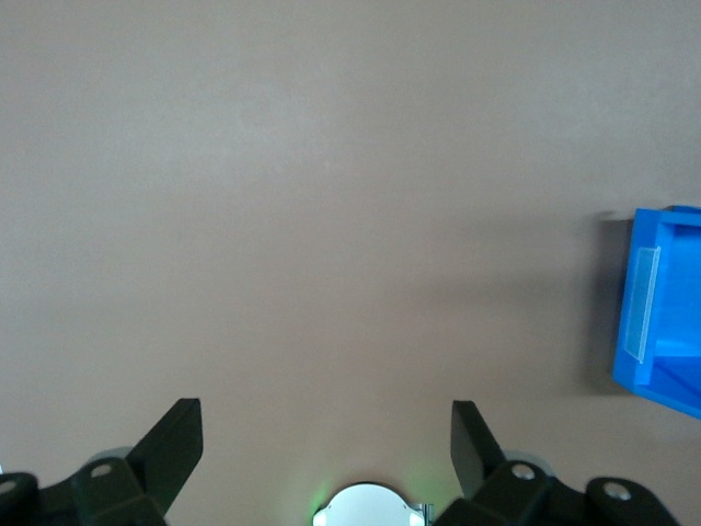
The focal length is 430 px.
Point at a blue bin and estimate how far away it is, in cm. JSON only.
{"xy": [646, 369], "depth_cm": 55.9}
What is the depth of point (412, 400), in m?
0.67
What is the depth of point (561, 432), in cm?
65.5
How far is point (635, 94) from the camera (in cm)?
54.3
